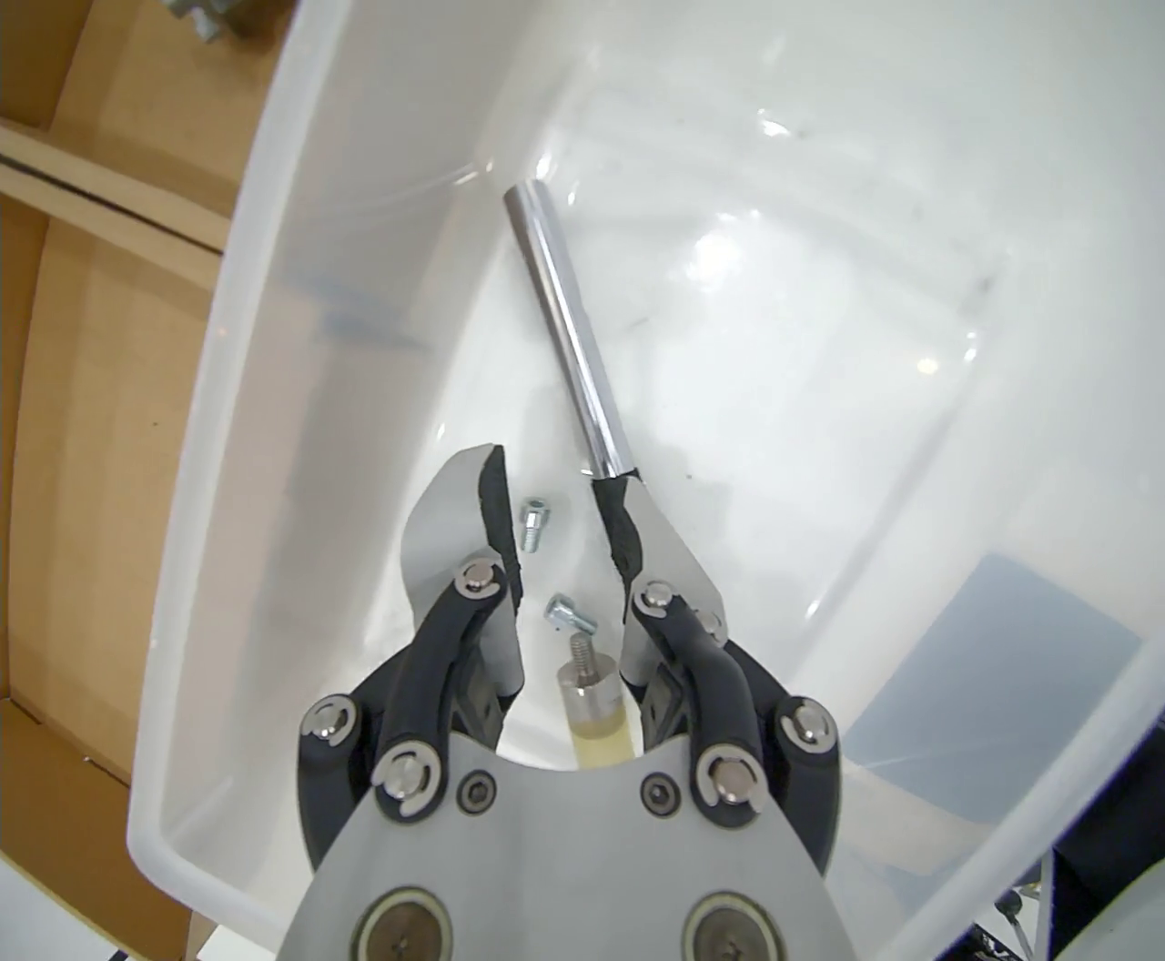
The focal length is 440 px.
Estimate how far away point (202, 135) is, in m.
0.154
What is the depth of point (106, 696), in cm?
21.0
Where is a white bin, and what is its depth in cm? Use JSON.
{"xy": [867, 248], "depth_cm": 14.3}
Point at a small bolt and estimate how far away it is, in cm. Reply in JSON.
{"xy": [535, 511], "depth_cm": 16.9}
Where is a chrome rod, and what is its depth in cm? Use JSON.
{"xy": [535, 225], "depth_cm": 14.6}
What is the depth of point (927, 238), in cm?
14.0
